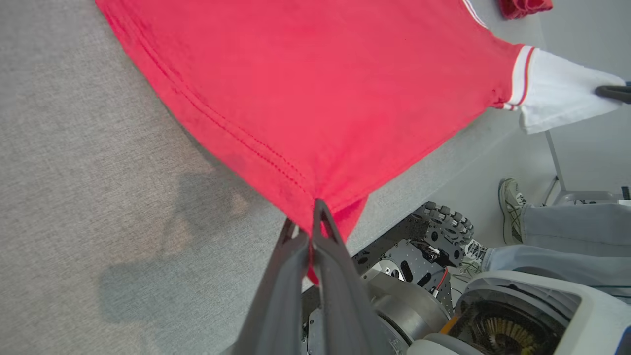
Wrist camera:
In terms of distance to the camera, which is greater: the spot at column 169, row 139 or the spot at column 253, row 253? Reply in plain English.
That's the spot at column 253, row 253.
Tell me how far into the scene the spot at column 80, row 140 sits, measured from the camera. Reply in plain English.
The spot at column 80, row 140 sits about 0.157 metres away.
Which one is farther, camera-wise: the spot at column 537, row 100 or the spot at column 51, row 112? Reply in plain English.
The spot at column 537, row 100 sits farther back.
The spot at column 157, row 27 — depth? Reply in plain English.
0.170 metres from the camera.
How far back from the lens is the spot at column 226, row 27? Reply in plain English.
It's roughly 0.188 metres from the lens.
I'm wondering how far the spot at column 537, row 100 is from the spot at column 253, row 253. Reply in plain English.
About 0.329 metres.
